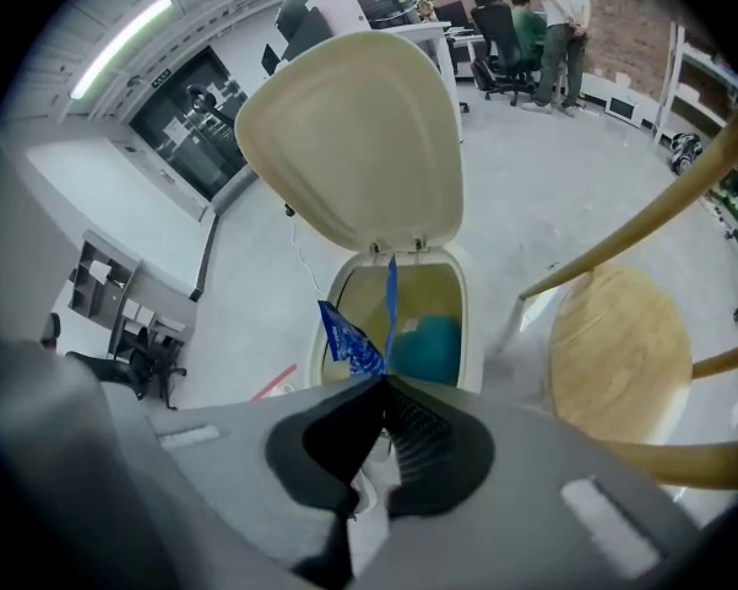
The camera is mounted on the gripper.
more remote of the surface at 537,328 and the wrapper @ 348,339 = surface at 537,328
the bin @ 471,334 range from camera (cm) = 17.5
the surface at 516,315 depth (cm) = 46.8
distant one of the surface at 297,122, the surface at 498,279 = surface at 498,279
